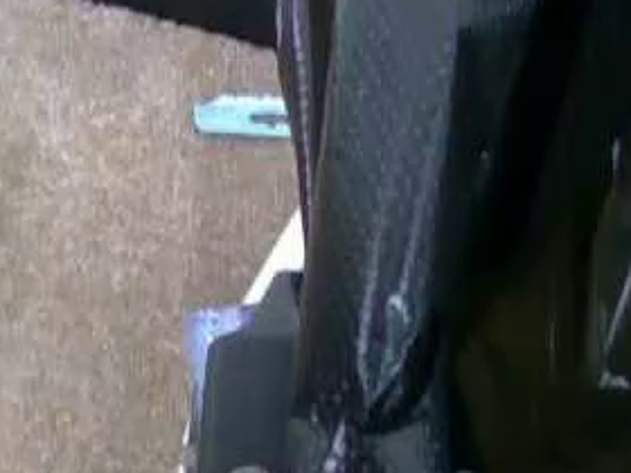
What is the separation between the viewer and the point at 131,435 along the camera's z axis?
409mm

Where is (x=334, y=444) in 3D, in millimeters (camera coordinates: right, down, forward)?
(3, 20, 93)

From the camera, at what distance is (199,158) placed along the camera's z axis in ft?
1.636

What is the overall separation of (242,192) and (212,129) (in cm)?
4.0

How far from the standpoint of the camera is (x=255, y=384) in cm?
11.3

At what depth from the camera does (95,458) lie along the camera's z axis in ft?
1.305

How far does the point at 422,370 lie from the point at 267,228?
1.325 feet

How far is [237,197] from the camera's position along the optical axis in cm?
49.7

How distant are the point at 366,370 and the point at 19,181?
15.96 inches

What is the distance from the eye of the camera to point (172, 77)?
20.27 inches

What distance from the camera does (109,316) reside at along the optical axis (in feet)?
1.425

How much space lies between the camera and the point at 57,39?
1.629 ft

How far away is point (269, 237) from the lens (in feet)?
1.613

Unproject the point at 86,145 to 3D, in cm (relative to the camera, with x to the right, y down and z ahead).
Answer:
(-14.9, -4.5, 47.4)

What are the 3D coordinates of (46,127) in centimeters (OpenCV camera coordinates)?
(-17.5, -5.3, 46.9)

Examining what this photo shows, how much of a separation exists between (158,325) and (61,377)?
0.063 m

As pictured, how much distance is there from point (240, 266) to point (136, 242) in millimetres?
68
